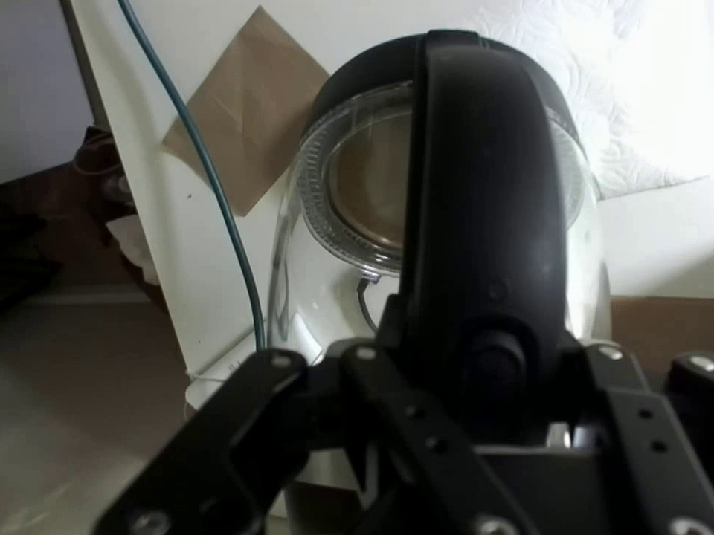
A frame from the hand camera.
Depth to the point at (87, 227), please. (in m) About 1.088 m
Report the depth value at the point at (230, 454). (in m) About 0.093 m
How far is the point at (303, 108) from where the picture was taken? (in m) About 0.484 m
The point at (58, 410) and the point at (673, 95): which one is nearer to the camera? The point at (673, 95)
